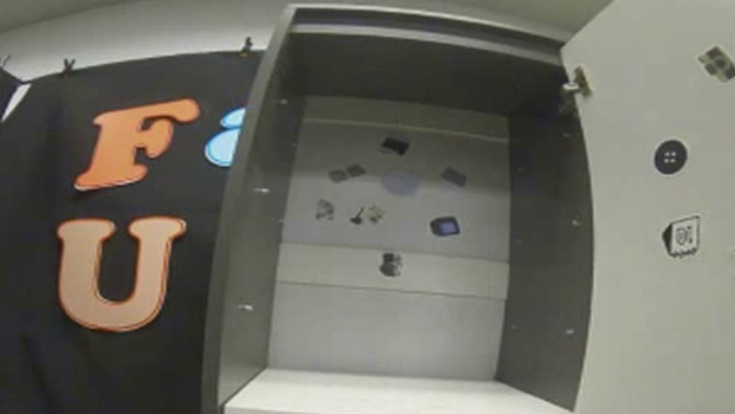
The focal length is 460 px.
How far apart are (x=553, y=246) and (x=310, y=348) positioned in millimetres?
425

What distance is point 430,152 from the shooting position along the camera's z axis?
808mm

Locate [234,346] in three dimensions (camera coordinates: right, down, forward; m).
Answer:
(-0.144, 0.165, 0.436)

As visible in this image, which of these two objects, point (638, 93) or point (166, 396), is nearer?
point (638, 93)

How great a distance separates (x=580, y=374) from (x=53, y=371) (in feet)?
3.371

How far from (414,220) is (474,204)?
117mm

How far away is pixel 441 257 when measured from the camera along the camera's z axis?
749mm

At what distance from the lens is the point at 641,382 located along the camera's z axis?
1.008ft

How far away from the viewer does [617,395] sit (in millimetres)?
336

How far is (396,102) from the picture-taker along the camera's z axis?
83.4 cm

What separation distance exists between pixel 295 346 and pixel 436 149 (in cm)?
47.2

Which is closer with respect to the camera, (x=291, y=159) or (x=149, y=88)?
(x=291, y=159)

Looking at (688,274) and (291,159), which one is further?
(291,159)

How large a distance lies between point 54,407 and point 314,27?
40.01 inches

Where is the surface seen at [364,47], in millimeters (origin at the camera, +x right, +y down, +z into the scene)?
(0, -270, 617)

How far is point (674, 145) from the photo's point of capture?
32.5 cm

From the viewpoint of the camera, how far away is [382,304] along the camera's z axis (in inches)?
28.22

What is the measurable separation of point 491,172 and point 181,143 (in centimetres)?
68.5

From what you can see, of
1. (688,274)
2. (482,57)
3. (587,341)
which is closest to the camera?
(688,274)

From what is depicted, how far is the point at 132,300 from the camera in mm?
835

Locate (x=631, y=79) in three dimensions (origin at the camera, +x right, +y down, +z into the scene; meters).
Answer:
(0.274, -0.176, 0.397)

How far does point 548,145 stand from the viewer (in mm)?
639

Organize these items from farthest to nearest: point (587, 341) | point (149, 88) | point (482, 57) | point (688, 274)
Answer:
point (149, 88) → point (482, 57) → point (587, 341) → point (688, 274)
